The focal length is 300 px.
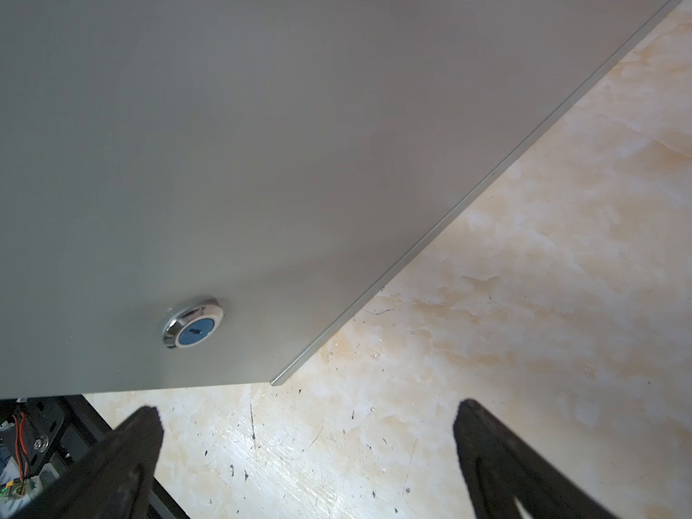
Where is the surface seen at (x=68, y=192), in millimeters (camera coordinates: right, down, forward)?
(-62, -14, 59)

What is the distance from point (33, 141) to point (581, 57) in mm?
317

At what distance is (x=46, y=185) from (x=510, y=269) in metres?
0.29

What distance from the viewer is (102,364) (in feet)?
0.34

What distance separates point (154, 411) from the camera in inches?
3.46

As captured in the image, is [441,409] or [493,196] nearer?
[441,409]

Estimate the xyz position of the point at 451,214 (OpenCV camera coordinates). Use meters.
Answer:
(0.090, -0.038, 0.282)

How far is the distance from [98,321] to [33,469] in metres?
0.38

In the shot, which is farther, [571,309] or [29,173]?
[571,309]

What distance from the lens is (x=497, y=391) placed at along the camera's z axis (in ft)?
0.82

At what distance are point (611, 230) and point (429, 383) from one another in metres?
0.18

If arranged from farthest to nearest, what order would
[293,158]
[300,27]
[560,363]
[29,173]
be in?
1. [560,363]
2. [293,158]
3. [300,27]
4. [29,173]

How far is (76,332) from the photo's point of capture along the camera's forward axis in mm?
86

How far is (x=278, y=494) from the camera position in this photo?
0.846 ft

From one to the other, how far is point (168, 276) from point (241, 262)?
0.03 meters

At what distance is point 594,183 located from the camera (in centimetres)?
27.9

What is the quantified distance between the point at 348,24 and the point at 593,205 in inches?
10.88

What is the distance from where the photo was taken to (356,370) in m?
0.27

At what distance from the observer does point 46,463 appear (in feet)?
1.00

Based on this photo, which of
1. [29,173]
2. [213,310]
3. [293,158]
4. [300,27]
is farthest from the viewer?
[213,310]

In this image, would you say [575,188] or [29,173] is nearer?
[29,173]

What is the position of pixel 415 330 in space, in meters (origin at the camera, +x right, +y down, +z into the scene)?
(0.057, 0.056, 0.273)

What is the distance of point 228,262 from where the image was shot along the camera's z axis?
115 mm
